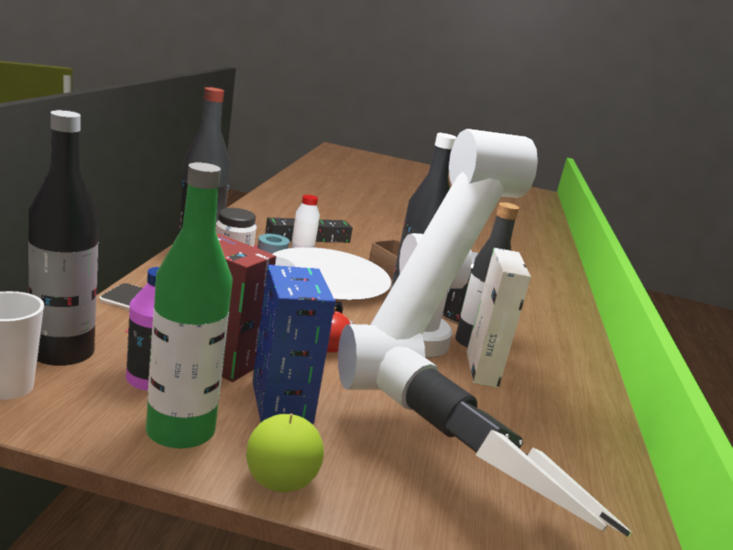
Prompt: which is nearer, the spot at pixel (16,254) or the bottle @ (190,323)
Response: the bottle @ (190,323)

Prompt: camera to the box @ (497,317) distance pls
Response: 0.94 m

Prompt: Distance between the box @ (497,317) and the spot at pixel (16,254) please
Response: 1.00 m

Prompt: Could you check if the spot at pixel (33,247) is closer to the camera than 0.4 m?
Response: no

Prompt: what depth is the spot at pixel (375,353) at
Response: 0.78 m

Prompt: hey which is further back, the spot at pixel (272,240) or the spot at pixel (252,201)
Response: the spot at pixel (252,201)

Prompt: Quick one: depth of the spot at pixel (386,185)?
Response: 1.95 m

